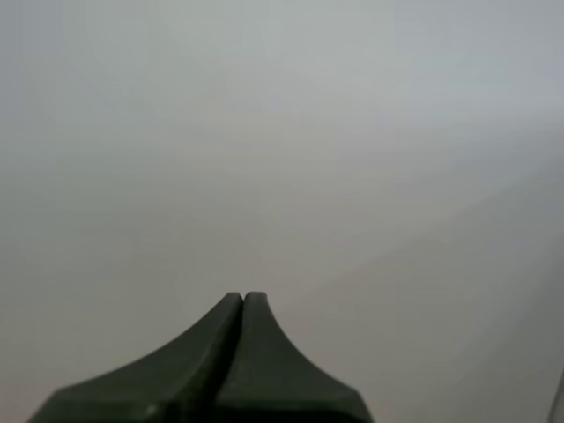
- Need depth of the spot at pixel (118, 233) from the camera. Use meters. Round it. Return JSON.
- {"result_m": 0.47}
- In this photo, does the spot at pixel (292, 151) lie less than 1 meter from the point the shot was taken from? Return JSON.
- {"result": true}
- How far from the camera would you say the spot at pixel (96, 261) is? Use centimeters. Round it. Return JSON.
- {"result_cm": 48}
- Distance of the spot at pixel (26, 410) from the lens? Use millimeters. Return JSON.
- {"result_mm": 540}
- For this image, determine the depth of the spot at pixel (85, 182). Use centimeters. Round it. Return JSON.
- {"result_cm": 46}
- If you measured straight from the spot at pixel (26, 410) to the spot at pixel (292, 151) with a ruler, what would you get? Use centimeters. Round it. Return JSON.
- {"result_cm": 58}
